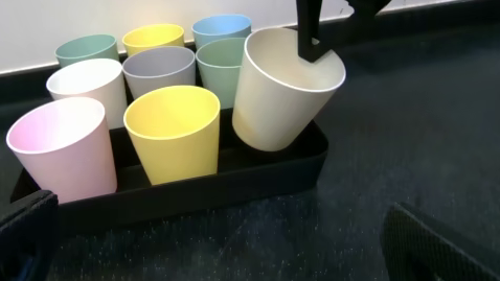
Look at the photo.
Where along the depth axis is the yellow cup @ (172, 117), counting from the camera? 0.319 m.
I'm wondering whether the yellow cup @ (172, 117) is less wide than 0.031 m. No.
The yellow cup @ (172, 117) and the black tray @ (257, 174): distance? 0.096 m.
